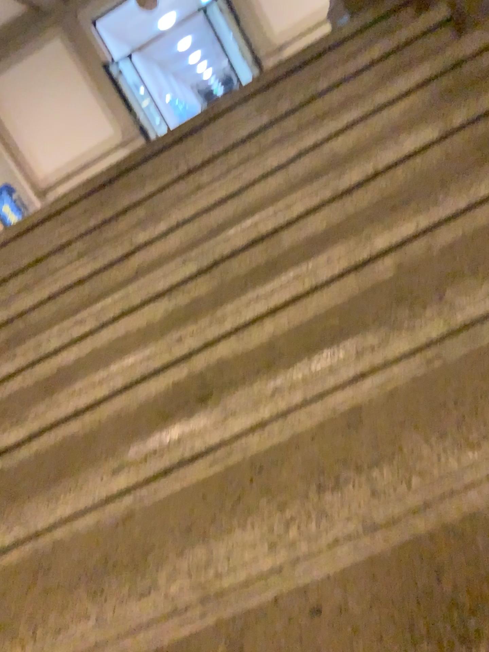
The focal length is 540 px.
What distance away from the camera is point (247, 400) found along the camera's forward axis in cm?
144

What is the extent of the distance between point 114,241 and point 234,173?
0.61 m

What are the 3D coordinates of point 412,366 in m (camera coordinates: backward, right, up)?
(-1.39, 0.43, -0.12)

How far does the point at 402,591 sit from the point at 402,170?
1285 mm

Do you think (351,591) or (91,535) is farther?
(91,535)

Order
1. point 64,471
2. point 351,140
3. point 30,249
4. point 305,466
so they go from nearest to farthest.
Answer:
point 305,466 → point 64,471 → point 351,140 → point 30,249

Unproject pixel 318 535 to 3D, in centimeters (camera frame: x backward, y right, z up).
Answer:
(-115, 16, -46)

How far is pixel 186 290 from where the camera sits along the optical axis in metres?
1.98

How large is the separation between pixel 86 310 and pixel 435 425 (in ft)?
4.68

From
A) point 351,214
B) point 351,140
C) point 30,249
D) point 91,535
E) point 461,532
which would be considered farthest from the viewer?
point 30,249

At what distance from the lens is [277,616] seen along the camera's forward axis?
44.1 inches

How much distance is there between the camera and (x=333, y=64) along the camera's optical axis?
2428 mm

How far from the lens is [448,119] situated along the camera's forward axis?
5.90 ft

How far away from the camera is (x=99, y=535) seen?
1469 mm

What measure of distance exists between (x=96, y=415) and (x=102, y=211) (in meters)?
1.20

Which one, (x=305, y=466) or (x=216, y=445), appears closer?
(x=305, y=466)

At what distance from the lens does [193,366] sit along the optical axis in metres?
1.74

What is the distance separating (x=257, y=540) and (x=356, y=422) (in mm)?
366

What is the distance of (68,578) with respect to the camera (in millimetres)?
1371

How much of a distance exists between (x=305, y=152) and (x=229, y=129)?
594mm

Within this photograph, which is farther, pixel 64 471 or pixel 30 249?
pixel 30 249

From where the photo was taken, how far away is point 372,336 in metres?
1.37

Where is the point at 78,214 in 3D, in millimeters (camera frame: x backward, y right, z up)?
(-2721, -822, 526)
